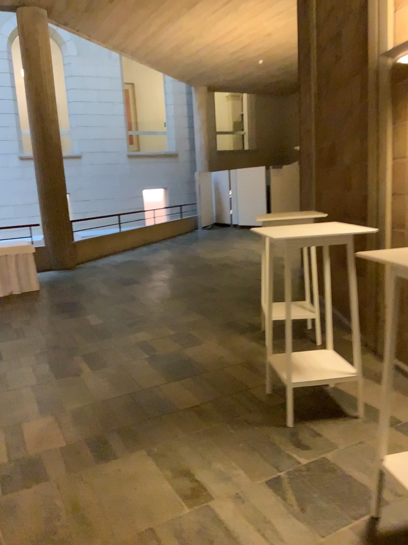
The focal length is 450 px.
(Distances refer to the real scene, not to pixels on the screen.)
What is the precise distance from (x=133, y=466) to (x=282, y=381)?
39.3 inches

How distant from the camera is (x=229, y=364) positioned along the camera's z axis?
3723mm

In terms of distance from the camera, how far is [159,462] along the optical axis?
96.7 inches

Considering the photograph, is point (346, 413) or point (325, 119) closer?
point (346, 413)

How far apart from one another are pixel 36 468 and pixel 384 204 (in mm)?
3023

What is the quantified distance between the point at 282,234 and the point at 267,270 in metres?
0.40

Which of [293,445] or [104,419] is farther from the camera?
[104,419]

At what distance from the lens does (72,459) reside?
2.54 m

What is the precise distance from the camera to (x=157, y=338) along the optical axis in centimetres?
444

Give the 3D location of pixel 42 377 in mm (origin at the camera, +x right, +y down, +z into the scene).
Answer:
(-1319, 904, 3721)

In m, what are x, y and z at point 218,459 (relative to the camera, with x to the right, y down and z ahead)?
(0.09, 1.04, 2.44)

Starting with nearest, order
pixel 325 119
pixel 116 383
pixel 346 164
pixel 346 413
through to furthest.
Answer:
pixel 346 413
pixel 116 383
pixel 346 164
pixel 325 119

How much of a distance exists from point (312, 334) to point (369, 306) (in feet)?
1.86

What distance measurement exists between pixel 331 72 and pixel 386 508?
389 cm

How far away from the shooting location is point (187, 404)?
3092 millimetres

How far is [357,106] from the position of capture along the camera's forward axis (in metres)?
4.03

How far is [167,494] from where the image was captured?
220 cm

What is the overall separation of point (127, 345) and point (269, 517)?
2.56 meters

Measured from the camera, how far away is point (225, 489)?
219cm

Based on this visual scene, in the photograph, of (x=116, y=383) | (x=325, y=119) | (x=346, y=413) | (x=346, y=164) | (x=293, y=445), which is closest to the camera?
(x=293, y=445)

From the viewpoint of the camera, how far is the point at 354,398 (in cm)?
292

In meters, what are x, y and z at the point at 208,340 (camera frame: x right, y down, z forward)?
(0.05, 0.70, 4.28)

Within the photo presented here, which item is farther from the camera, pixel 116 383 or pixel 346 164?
pixel 346 164
